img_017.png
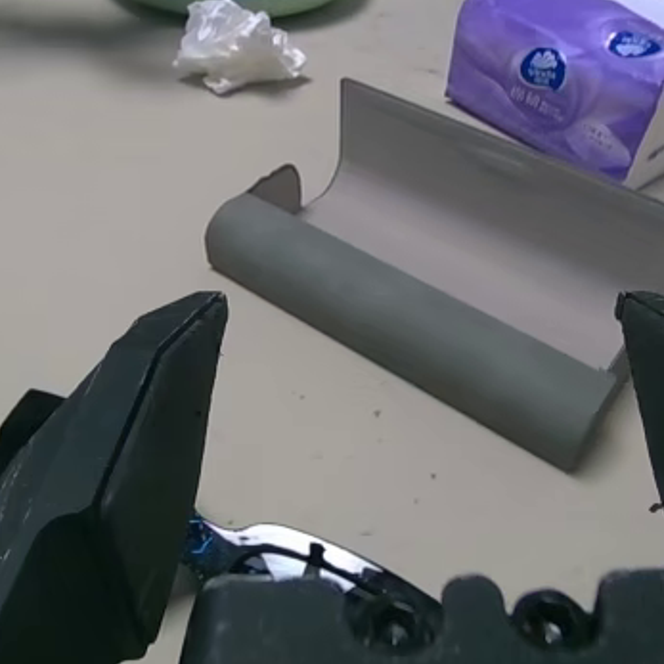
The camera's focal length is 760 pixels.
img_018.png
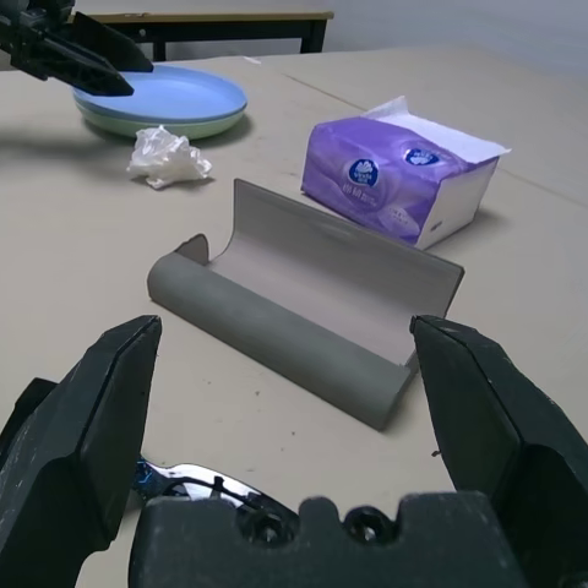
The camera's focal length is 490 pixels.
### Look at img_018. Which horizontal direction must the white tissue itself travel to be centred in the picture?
right

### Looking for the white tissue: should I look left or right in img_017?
left

